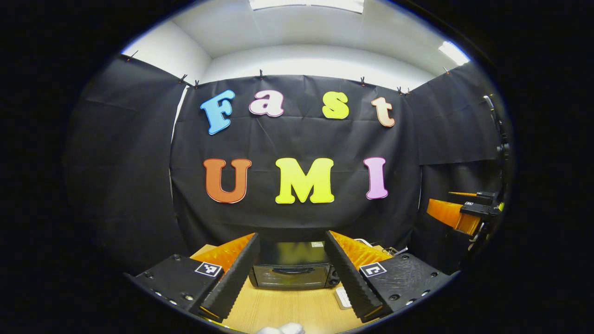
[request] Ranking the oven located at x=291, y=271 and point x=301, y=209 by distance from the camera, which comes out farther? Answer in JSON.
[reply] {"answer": "point x=301, y=209"}
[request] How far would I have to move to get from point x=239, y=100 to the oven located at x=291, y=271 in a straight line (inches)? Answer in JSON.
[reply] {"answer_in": 44.3}
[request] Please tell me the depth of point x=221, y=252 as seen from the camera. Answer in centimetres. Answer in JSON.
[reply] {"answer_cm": 8.9}
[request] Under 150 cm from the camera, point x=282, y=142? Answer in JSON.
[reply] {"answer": true}
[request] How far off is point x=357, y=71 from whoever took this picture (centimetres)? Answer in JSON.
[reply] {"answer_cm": 99.0}
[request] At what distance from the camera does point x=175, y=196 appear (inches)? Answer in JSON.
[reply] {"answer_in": 29.5}
